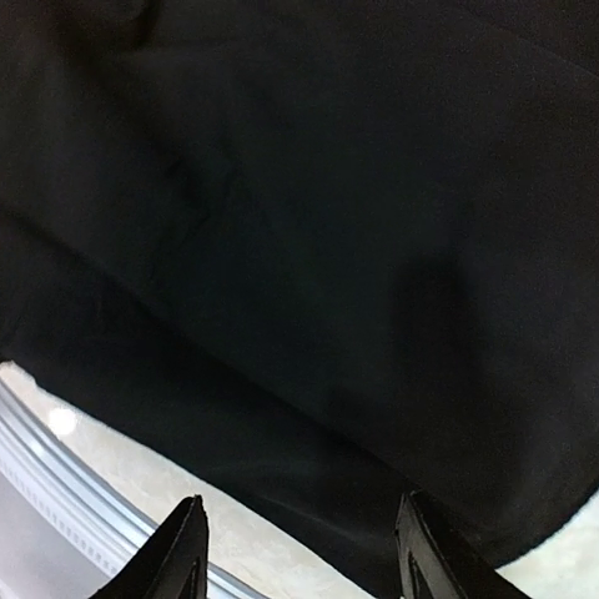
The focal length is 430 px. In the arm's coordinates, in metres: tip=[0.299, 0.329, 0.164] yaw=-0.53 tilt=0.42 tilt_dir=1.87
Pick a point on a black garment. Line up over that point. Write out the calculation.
Black garment: pixel (355, 252)
Where the gripper would land: (383, 356)
Error right in the image ≈ -0.015 m
Error up in the image ≈ 0.056 m
Image right, in the arm's axes = (cos(yaw), sin(yaw)) = (cos(-0.53), sin(-0.53)) = (0.863, -0.506)
Image up, in the arm's axes = (-sin(yaw), cos(yaw)) = (0.506, 0.863)
Move = error right × image right + error up × image up = -0.015 × (0.863, -0.506) + 0.056 × (0.506, 0.863) = (0.015, 0.056) m
Goal = tip + move = (0.299, 0.329) + (0.015, 0.056) = (0.314, 0.385) m
Distance to move = √(0.015² + 0.056²) = 0.058 m
Already lined up (within 0.02 m)? 0.058 ≥ 0.02, so no
